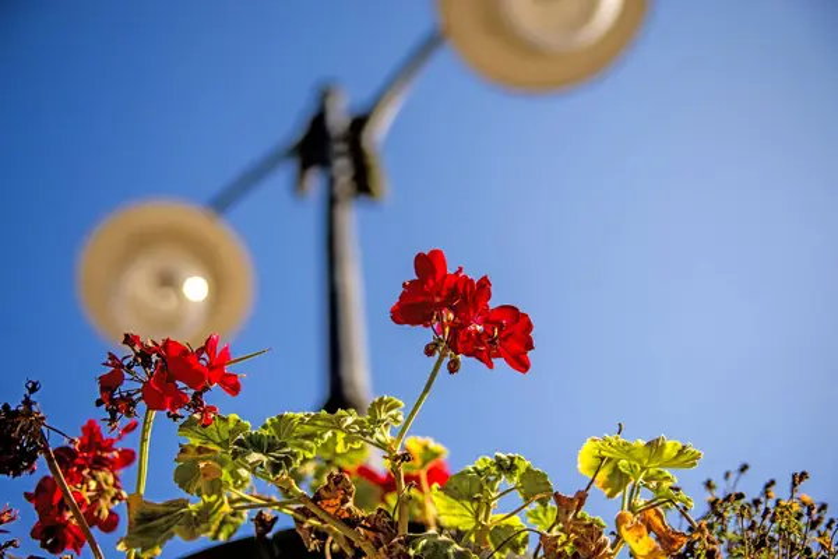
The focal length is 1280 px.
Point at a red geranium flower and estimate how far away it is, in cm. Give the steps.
Location: (166, 378)
Endpoints: (99, 385), (236, 375)
Size in the image = √((236 - 99)² + (385 - 375)²) = 137 px
Physical size ≈ 6.5 cm
Depth = focal length · physical size / size in the image = 1280 · 6.5 / 137 = 60.7 cm
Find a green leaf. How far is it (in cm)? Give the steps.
Location: (633, 461)
Endpoints: (578, 464), (700, 457)
Size in the image = √((700 - 578)² + (464 - 457)²) = 122 px
Physical size ≈ 5.9 cm
Depth = focal length · physical size / size in the image = 1280 · 5.9 / 122 = 61.9 cm
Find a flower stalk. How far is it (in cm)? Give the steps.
Location: (401, 439)
Endpoints: (398, 531), (440, 347)
Size in the image = √((440 - 398)² + (531 - 347)²) = 189 px
Physical size ≈ 8.9 cm
Depth = focal length · physical size / size in the image = 1280 · 8.9 / 189 = 60.3 cm
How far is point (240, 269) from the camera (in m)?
0.867
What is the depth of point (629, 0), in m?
0.842
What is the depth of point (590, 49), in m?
0.846
